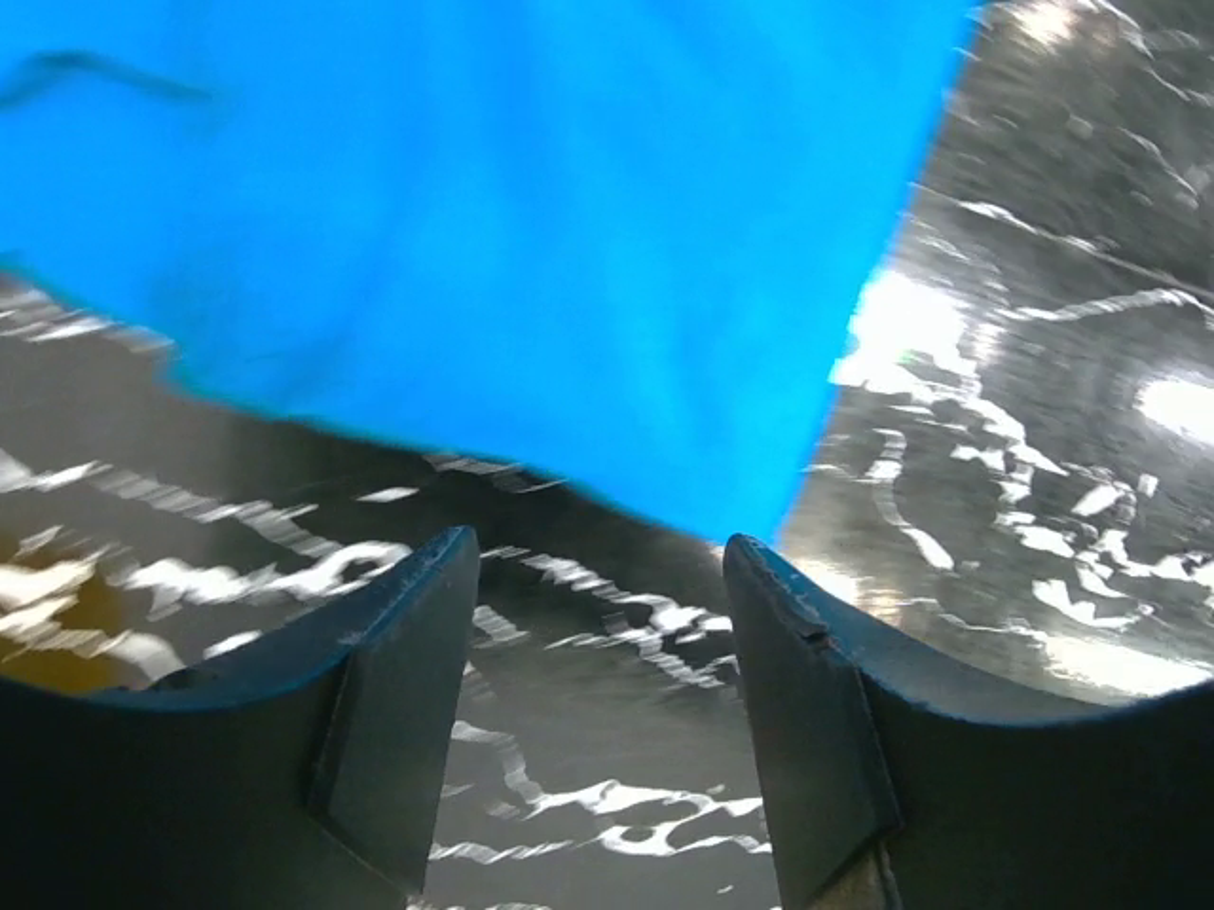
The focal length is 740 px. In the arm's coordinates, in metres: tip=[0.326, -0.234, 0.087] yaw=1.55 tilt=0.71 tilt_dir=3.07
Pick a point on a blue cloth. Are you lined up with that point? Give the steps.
Blue cloth: pixel (571, 237)
Going straight down, the gripper lands at: (591, 496)
Error right in the picture ~ -0.006 m
Error up in the picture ~ 0.072 m
Picture right, in the arm's axes = (cos(yaw), sin(yaw)) = (cos(1.55), sin(1.55)) = (0.021, 1.000)
Picture up, in the arm's axes = (-sin(yaw), cos(yaw)) = (-1.000, 0.021)
Move = error right * picture right + error up * picture up = -0.006 * (0.021, 1.000) + 0.072 * (-1.000, 0.021) = (-0.072, -0.004) m
Goal = tip + move = (0.326, -0.234) + (-0.072, -0.004) = (0.254, -0.238) m
Length of the move = sqrt((-0.072)**2 + (-0.004)**2) = 0.072 m
Lined up (within 0.02 m)? 0.072 >= 0.02, so no
